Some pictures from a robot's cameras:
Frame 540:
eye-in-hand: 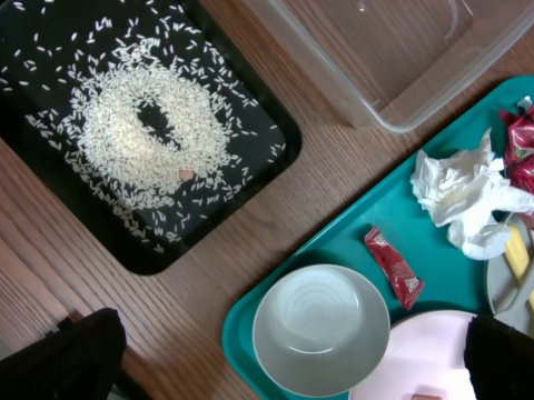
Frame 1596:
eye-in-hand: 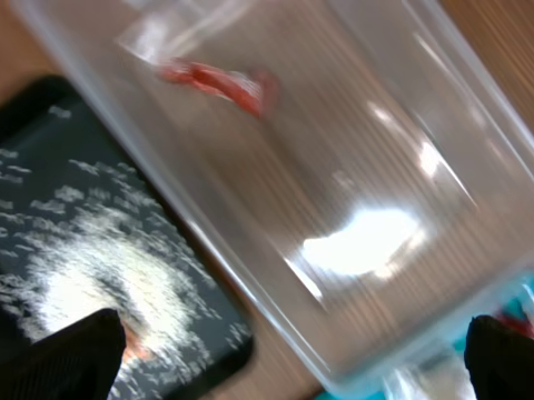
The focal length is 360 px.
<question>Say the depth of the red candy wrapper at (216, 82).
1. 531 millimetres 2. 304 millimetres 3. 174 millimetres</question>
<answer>2.</answer>
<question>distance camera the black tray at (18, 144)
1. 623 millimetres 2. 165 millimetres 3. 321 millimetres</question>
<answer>3.</answer>
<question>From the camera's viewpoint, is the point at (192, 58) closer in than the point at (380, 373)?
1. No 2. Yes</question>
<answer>1.</answer>
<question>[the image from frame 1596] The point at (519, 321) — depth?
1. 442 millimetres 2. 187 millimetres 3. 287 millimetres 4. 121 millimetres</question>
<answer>3.</answer>
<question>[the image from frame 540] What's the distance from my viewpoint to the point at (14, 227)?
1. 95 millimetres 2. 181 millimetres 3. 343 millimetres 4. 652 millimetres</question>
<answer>3.</answer>
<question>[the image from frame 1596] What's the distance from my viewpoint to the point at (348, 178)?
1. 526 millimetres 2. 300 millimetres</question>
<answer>2.</answer>
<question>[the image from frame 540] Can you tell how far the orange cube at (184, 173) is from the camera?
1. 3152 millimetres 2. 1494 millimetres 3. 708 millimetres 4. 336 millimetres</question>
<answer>4.</answer>
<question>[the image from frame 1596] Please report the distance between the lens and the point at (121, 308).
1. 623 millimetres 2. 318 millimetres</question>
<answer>2.</answer>
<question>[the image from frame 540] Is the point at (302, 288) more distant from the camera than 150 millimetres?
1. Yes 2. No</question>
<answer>1.</answer>
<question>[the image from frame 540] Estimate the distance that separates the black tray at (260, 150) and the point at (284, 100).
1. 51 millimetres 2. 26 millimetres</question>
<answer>1.</answer>
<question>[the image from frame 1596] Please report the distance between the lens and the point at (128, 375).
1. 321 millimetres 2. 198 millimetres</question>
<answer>1.</answer>
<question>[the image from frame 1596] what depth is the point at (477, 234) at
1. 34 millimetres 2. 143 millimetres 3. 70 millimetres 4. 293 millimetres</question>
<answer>4.</answer>
